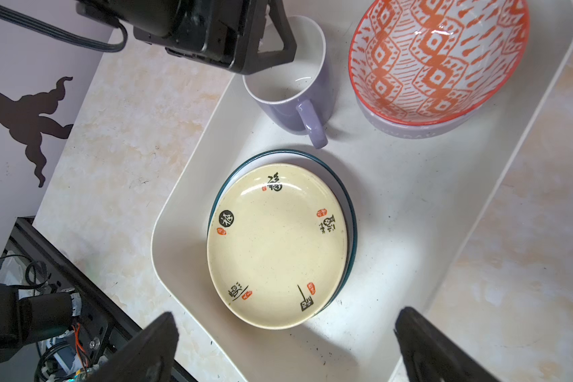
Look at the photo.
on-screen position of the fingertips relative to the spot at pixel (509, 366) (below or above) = Above.
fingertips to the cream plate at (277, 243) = 15.0 centimeters.
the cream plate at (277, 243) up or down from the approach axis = Down.
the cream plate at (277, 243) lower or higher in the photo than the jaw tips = Higher.
